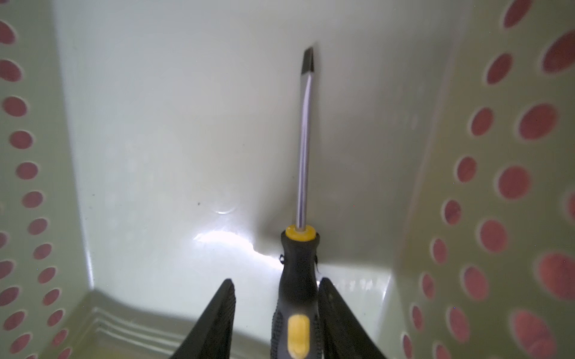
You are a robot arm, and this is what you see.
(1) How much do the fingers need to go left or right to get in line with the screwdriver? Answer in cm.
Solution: 0.6 cm to the right
